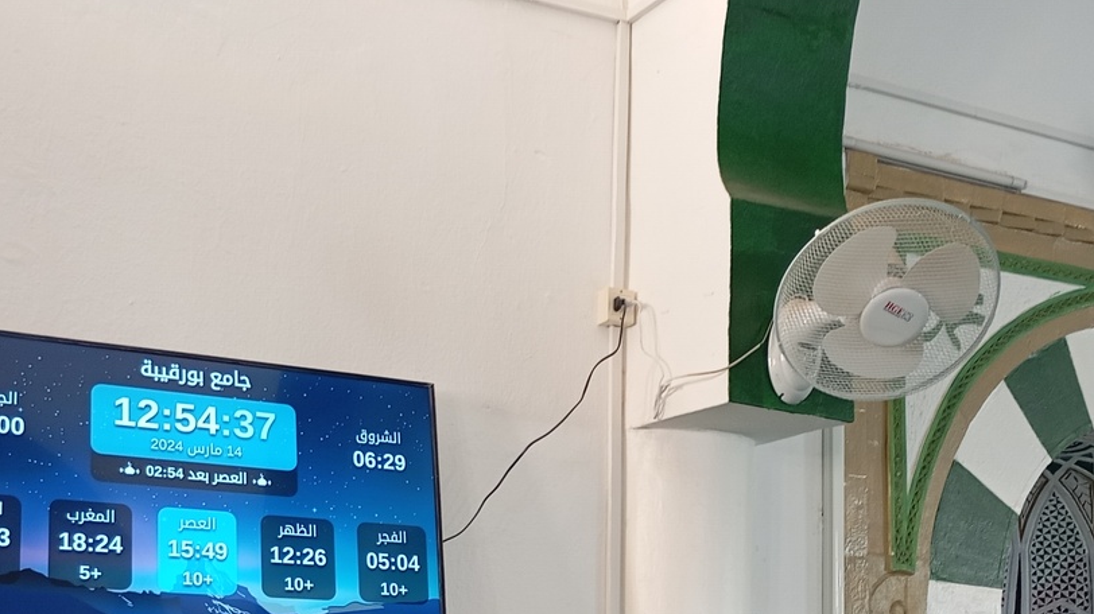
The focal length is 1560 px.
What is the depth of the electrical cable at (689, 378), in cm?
322.3
